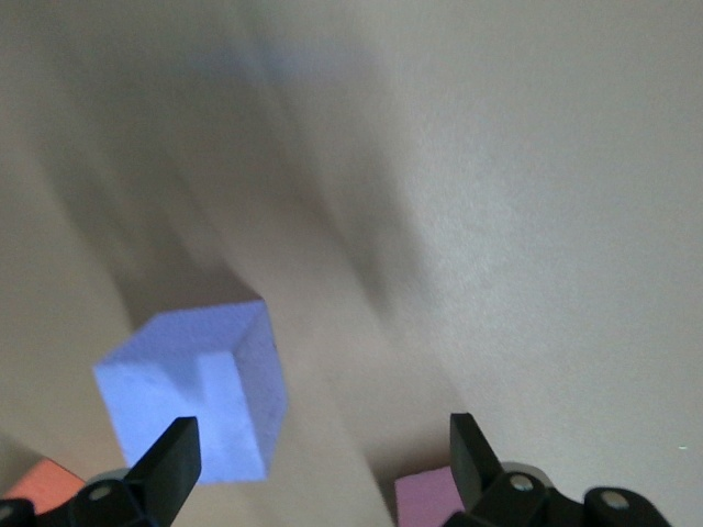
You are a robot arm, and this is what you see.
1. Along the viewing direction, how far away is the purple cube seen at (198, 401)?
~16.9 cm
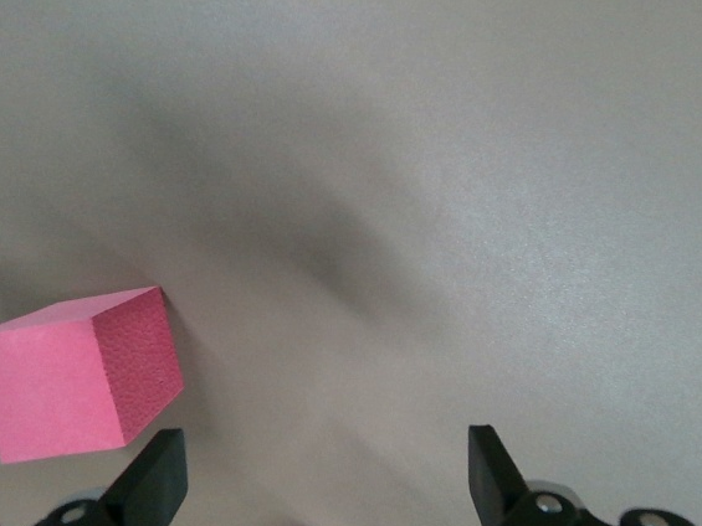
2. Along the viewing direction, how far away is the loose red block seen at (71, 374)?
~20.3 cm
